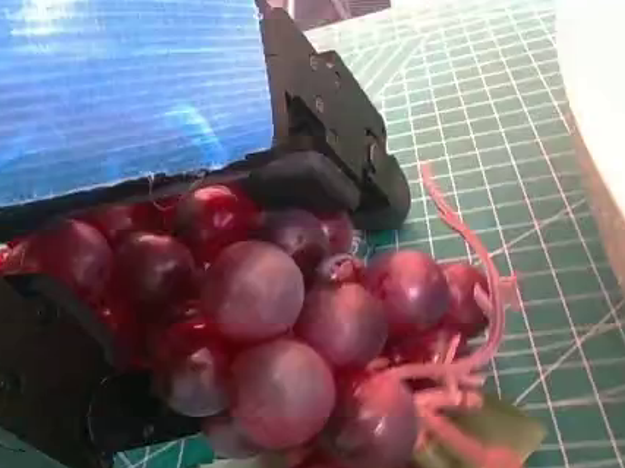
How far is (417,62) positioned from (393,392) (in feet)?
0.660

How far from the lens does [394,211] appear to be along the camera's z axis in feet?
0.570

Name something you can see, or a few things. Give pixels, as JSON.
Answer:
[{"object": "grapes", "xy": [293, 348]}]

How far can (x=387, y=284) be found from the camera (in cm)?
12.3

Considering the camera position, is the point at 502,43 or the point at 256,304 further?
the point at 502,43

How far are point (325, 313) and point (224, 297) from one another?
20 millimetres

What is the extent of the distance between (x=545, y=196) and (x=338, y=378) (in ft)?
0.341

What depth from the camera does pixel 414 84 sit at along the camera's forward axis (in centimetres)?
25.6

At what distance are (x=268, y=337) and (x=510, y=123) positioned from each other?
14.7 centimetres

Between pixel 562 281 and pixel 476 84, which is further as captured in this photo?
pixel 476 84

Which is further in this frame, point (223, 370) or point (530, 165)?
point (530, 165)

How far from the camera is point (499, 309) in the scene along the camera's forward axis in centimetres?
14.0

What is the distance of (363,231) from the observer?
184 mm

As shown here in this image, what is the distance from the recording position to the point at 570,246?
6.35 inches

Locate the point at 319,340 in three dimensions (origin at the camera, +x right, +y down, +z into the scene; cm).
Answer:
(0.1, 2.0, 10.7)

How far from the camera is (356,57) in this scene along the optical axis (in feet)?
0.962

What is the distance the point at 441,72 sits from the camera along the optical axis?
0.258 metres

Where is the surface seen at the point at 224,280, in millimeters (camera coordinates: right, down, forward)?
(-16, 8, 101)
